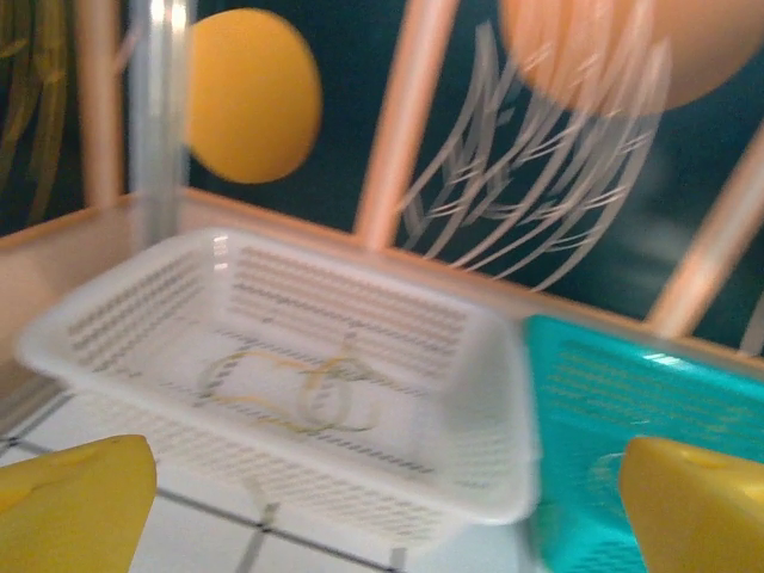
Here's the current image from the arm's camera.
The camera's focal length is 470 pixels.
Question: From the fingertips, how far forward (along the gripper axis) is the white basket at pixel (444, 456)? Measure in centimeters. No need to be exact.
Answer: 25 centimeters

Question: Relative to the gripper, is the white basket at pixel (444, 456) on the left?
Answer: no

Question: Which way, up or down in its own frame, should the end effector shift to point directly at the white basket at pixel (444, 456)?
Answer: down

